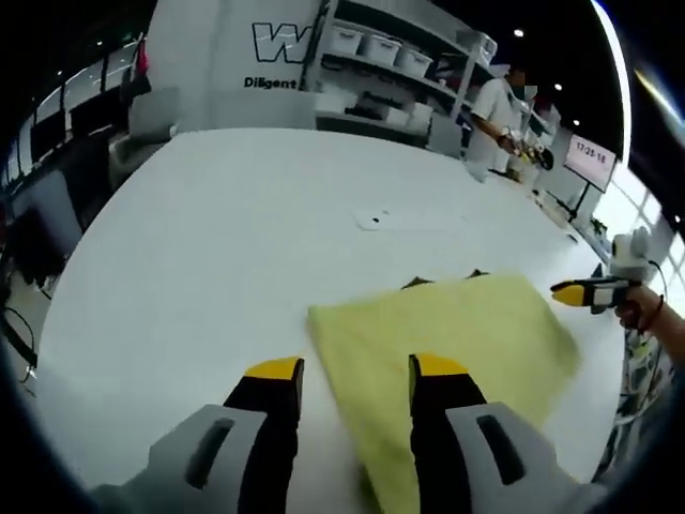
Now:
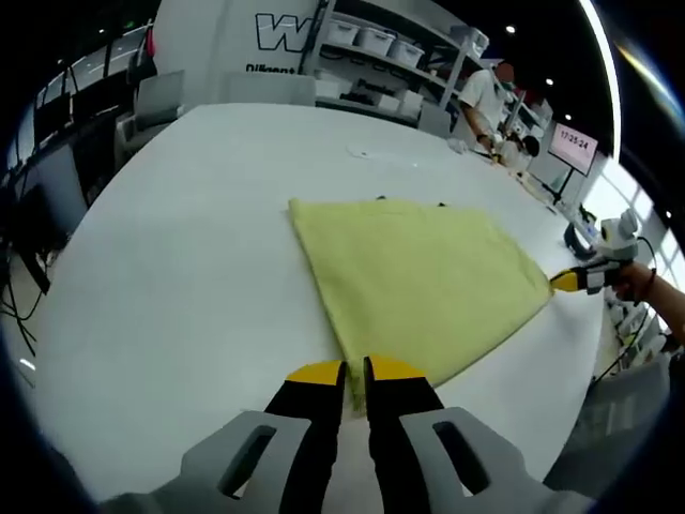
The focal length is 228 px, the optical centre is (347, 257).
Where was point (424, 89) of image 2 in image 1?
[432, 100]
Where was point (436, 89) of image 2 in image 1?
[445, 99]
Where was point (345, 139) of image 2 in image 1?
[350, 190]
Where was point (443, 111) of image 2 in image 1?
[454, 124]
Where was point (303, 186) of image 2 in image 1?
[284, 333]
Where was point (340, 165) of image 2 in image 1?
[344, 258]
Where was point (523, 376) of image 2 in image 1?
out of view
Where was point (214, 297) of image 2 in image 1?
out of view
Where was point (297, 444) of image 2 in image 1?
on the gripper
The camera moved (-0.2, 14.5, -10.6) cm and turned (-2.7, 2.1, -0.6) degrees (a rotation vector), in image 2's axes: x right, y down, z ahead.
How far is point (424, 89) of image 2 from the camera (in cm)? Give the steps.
Same point in image 1: (432, 100)
Lens distortion: too large to triangulate
Depth: about 232.4 cm
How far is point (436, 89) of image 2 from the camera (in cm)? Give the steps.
Same point in image 1: (445, 99)
Lens distortion: too large to triangulate
Depth: about 231.4 cm
